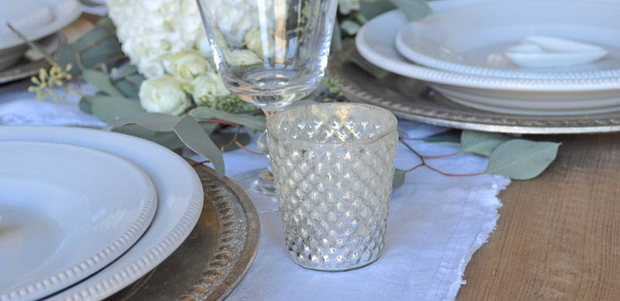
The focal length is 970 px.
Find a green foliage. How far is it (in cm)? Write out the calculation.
Position in the image: (521, 158)
Edge pixels: (488, 164), (556, 152)
Size in the image = √((556 - 488)² + (164 - 152)²) = 69 px
True size ≈ 4.2 cm
Distance from the camera = focal length · true size / size in the image = 970 · 4.2 / 69 = 59.0 cm
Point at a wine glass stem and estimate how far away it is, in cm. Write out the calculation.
Position in the image: (263, 149)
Edge pixels: (265, 192), (266, 108)
Size in the image = √((266 - 265)² + (192 - 108)²) = 84 px
True size ≈ 5.1 cm
Distance from the camera = focal length · true size / size in the image = 970 · 5.1 / 84 = 58.9 cm
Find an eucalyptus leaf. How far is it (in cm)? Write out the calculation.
Position in the image: (229, 118)
Edge pixels: (190, 111), (264, 124)
Size in the image = √((264 - 190)² + (124 - 111)²) = 75 px
True size ≈ 4.6 cm
Distance from the camera = focal length · true size / size in the image = 970 · 4.6 / 75 = 59.5 cm
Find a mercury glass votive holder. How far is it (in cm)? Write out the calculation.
Position in the image: (333, 181)
Edge pixels: (332, 103), (335, 269)
Size in the image = √((335 - 332)² + (269 - 103)²) = 166 px
True size ≈ 8.4 cm
Distance from the camera = focal length · true size / size in the image = 970 · 8.4 / 166 = 49.1 cm
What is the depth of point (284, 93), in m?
0.55
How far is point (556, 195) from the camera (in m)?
0.56
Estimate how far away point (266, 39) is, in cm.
54.7
